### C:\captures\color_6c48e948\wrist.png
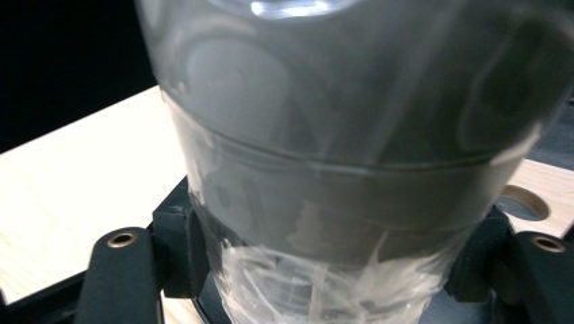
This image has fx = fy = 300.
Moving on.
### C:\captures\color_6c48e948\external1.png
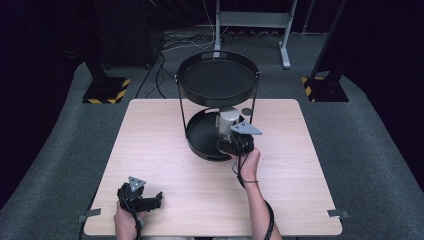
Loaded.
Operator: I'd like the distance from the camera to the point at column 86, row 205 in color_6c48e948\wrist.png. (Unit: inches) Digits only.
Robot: 11.8
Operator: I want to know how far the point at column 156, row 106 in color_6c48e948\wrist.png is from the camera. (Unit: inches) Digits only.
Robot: 18.2
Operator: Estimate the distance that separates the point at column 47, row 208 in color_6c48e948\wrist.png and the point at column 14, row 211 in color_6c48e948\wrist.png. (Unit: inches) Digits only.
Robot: 1.3
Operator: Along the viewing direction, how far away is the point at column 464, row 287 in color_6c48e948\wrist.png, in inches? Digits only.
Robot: 2.9
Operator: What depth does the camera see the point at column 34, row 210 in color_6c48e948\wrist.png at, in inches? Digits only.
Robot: 11.7
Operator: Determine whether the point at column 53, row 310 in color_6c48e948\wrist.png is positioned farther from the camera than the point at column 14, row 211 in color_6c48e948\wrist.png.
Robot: no
